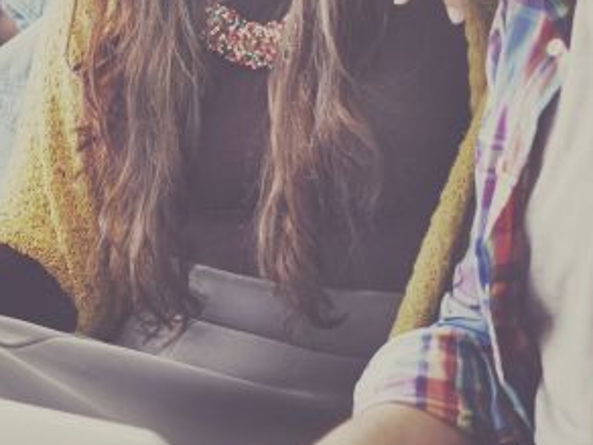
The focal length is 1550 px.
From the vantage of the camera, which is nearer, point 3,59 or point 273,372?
point 273,372

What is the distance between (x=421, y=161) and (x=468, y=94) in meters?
0.07

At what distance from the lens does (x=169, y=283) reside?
137cm

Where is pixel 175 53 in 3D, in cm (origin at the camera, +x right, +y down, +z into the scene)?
(-11, -15, 135)

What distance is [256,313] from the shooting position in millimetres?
1333

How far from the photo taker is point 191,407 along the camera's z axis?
123cm

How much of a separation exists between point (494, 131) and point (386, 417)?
22 centimetres

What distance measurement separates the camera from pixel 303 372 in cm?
130

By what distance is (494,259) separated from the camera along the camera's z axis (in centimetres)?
108

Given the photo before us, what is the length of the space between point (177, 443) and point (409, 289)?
0.22 metres

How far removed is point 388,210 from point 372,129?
0.07m

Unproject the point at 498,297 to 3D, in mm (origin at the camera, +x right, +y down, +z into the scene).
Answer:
(138, 51, 1079)

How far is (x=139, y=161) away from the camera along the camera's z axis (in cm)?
137

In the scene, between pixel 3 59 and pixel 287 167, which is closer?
pixel 287 167

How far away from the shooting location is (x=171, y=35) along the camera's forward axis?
4.45 ft

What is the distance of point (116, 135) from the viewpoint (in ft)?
4.60

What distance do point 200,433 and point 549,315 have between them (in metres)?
0.30

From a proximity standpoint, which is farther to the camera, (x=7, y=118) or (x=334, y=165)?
(x=7, y=118)

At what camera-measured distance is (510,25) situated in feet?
3.67

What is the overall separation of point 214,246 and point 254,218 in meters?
0.06

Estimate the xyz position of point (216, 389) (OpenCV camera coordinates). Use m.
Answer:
(-0.06, 0.13, 1.24)
